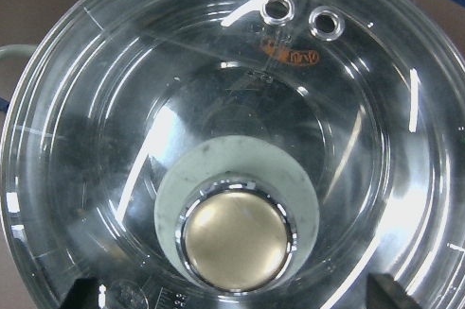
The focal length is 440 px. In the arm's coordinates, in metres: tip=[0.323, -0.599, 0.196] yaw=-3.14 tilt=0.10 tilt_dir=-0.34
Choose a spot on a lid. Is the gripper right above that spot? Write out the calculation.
Lid: pixel (330, 157)
Spot straight below the gripper: (230, 286)
Error right in the picture ≈ 0.063 m
Error up in the picture ≈ 0.031 m
Picture right, in the arm's axes = (cos(yaw), sin(yaw)) = (cos(-3.14), sin(-3.14)) = (-1.000, -0.002)
Picture up, in the arm's axes = (-sin(yaw), cos(yaw)) = (0.002, -1.000)
Move = error right × picture right + error up × picture up = 0.063 × (-1.000, -0.002) + 0.031 × (0.002, -1.000) = (-0.063, -0.031) m
Target = tip + move = (0.323, -0.599) + (-0.063, -0.031) = (0.260, -0.630) m
Length of the move = √((-0.063)² + (-0.031)²) = 0.070 m
Lined up (within 0.02 m)? 0.070 ≥ 0.02, so no
